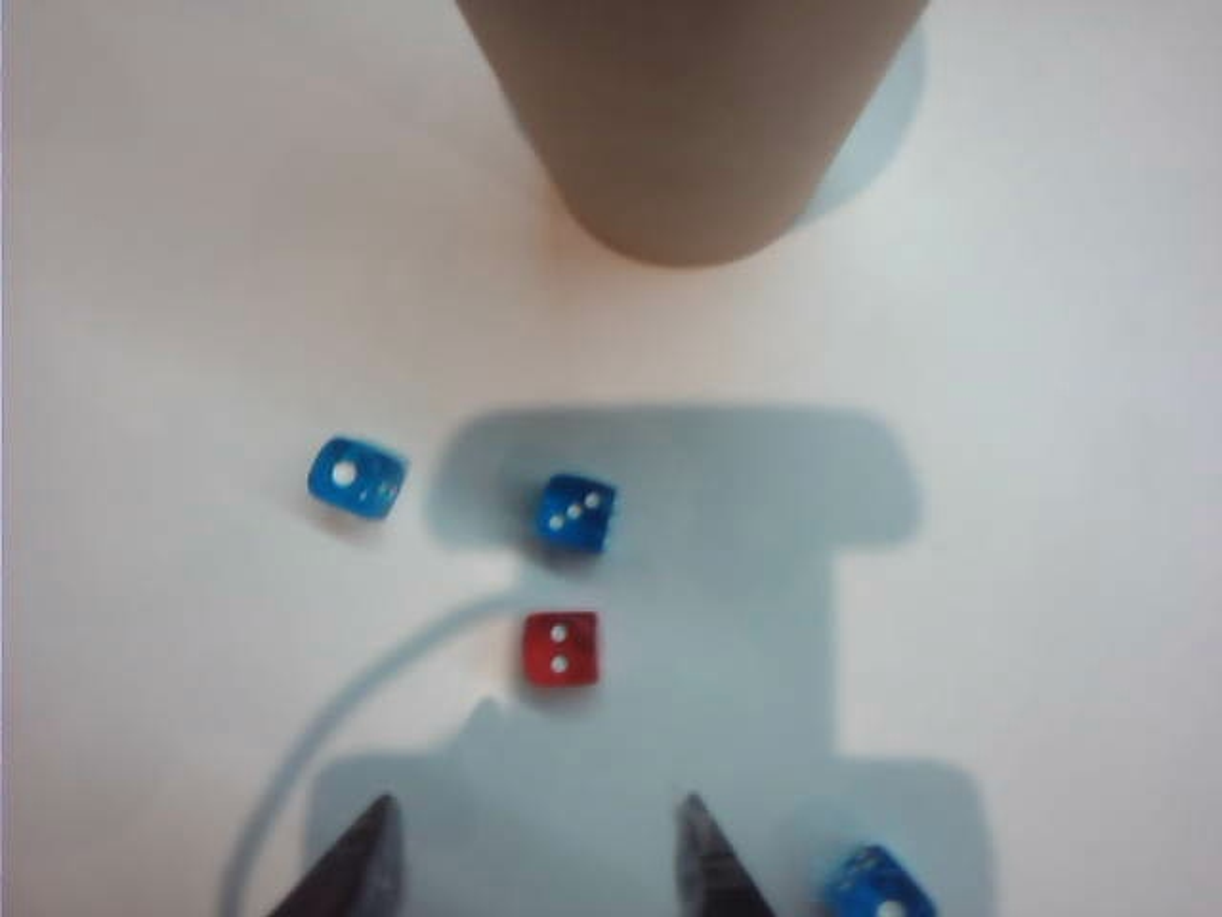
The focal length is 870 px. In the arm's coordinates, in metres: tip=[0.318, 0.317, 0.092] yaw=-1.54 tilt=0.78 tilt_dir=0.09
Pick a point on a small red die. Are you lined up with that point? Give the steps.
Small red die: pixel (560, 650)
Going straight down, the gripper lands at: (592, 745)
Error right in the image ~ -0.004 m
Error up in the image ~ 0.015 m
Image right, in the arm's axes = (cos(yaw), sin(yaw)) = (cos(-1.54), sin(-1.54)) = (0.031, -1.000)
Image up, in the arm's axes = (-sin(yaw), cos(yaw)) = (1.000, 0.031)
Move = error right * image right + error up * image up = -0.004 * (0.031, -1.000) + 0.015 * (1.000, 0.031) = (0.015, 0.004) m
New position = tip + move = (0.318, 0.317) + (0.015, 0.004) = (0.333, 0.321) m
Distance to move = sqrt(0.015**2 + 0.004**2) = 0.016 m
Lined up (within 0.02 m)? 0.016 < 0.02, so yes
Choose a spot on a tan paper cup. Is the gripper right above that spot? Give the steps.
Tan paper cup: pixel (688, 115)
Going straight down, the gripper lands at: (592, 745)
Error right in the image ~ 0.016 m
Error up in the image ~ 0.078 m
Image right, in the arm's axes = (cos(yaw), sin(yaw)) = (cos(-1.54), sin(-1.54)) = (0.031, -1.000)
Image up, in the arm's axes = (-sin(yaw), cos(yaw)) = (1.000, 0.031)
Move = error right * image right + error up * image up = 0.016 * (0.031, -1.000) + 0.078 * (1.000, 0.031) = (0.078, -0.014) m
New position = tip + move = (0.318, 0.317) + (0.078, -0.014) = (0.396, 0.303) m
Distance to move = sqrt(0.078**2 + (-0.014)**2) = 0.079 m
Lined up (within 0.02 m)? 0.079 >= 0.02, so no
